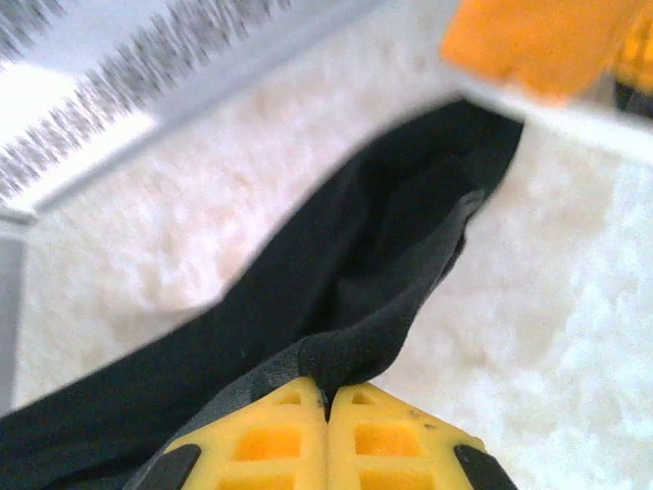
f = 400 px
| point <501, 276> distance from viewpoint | 295mm |
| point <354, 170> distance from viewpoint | 362mm |
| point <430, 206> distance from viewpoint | 332mm |
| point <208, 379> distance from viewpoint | 401mm |
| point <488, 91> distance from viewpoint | 215mm |
